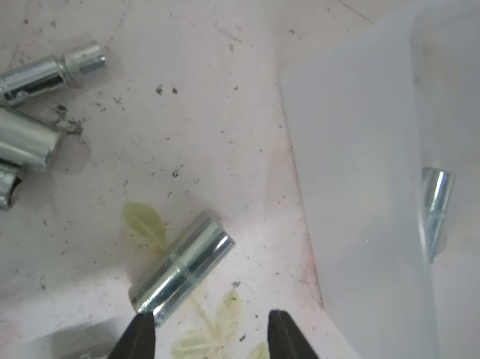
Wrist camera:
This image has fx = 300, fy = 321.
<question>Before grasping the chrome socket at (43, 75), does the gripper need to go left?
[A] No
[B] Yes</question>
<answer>B</answer>
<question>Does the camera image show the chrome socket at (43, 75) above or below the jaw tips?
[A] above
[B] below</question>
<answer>A</answer>
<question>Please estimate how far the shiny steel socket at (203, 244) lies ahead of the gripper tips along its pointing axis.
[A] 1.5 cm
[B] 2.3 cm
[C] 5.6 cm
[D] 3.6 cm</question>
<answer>D</answer>
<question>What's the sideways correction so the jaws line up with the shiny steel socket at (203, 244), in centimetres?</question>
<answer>left: 0.3 cm</answer>
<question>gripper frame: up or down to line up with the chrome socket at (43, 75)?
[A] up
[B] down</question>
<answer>A</answer>
